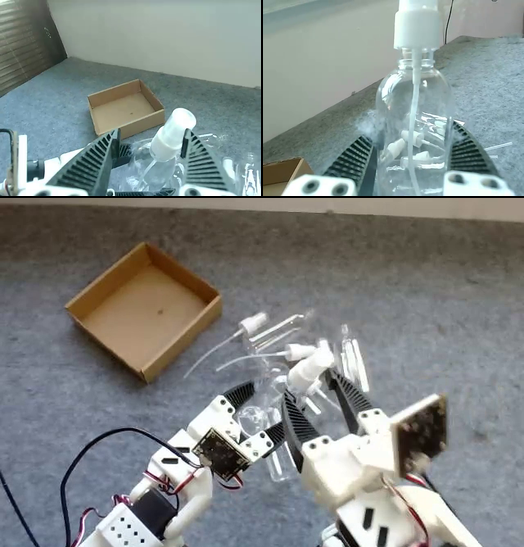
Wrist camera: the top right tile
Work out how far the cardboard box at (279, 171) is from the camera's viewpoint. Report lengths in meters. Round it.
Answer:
0.28
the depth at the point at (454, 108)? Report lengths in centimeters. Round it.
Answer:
34
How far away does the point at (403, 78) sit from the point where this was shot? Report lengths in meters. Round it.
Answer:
0.10
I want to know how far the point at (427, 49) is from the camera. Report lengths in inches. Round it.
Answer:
4
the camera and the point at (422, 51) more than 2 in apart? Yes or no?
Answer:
yes
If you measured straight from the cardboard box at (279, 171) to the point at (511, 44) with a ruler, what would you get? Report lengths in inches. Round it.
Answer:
25
